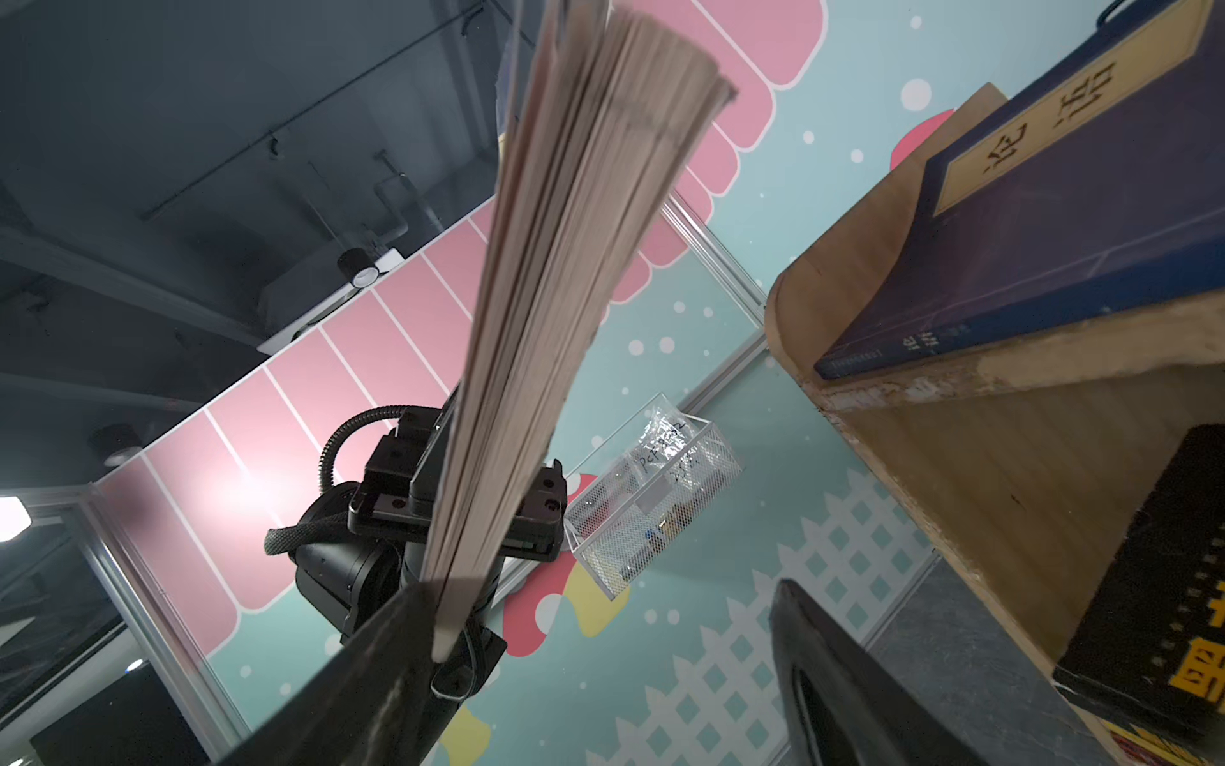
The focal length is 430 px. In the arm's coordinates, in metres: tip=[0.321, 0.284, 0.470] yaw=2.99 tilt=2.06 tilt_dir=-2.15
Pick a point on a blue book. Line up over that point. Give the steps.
Blue book: pixel (1069, 225)
Going straight down, the gripper lands at: (597, 612)
Offset right in the picture: about 0.156 m
Offset up in the picture: about 0.006 m
Picture right, in the arm's axes = (cos(yaw), sin(yaw)) = (cos(2.99), sin(2.99)) = (-0.989, 0.151)
Picture up, in the arm's axes = (-sin(yaw), cos(yaw)) = (-0.151, -0.989)
Move = offset right * picture right + offset up * picture up = 0.156 * (-0.989, 0.151) + 0.006 * (-0.151, -0.989) = (-0.155, 0.018) m
Target = tip + move = (0.321, 0.284) + (-0.155, 0.018) = (0.166, 0.302) m
Distance to move = sqrt((-0.155)^2 + 0.018^2) = 0.156 m
Lined up before the move (within 0.02 m)? 0.156 >= 0.02, so no
